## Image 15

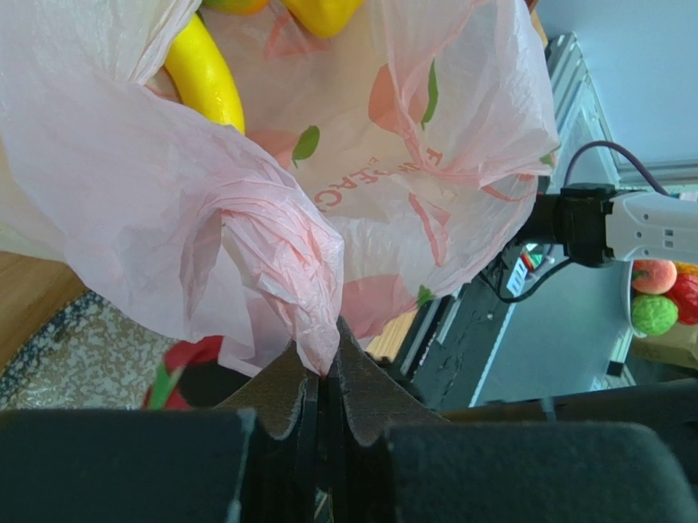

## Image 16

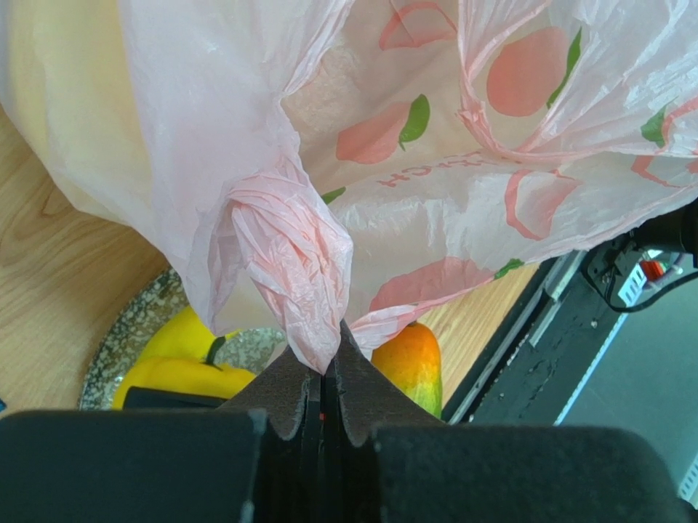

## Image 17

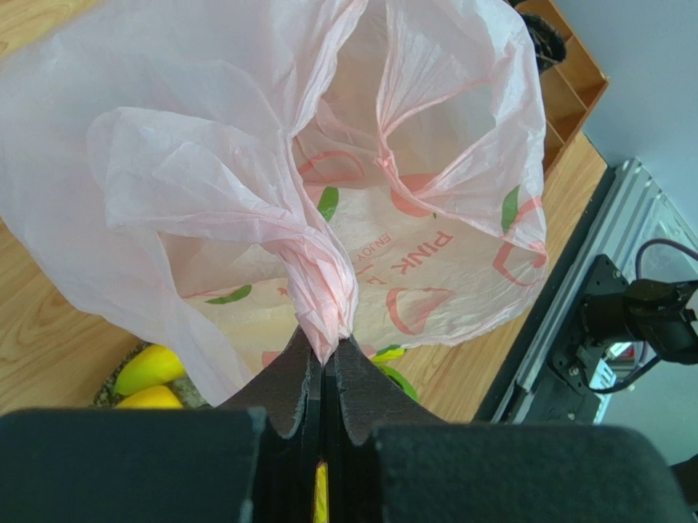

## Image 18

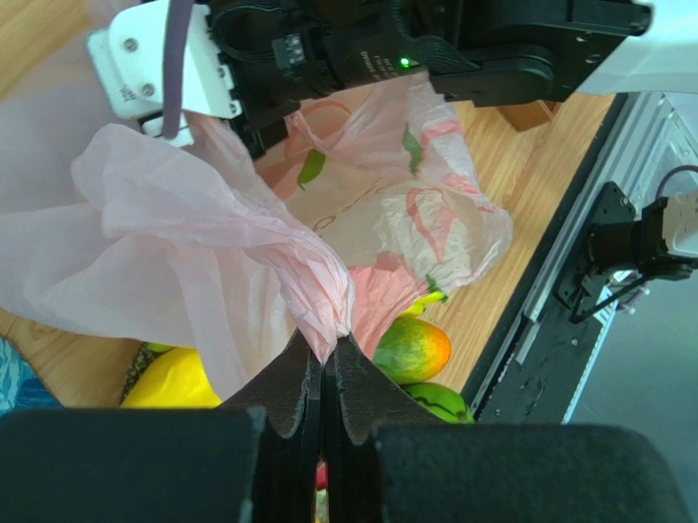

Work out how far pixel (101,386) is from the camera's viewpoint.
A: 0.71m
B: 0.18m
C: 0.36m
C
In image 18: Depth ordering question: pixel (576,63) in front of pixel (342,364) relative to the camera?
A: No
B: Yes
A
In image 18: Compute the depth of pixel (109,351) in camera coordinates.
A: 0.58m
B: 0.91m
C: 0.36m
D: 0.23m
C
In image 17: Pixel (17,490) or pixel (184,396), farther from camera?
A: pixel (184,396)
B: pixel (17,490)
A
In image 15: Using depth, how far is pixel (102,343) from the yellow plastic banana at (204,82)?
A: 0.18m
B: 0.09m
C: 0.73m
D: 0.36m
A
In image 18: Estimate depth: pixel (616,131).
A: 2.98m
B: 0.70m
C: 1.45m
B
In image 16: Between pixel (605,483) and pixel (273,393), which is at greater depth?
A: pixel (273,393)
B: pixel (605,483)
A
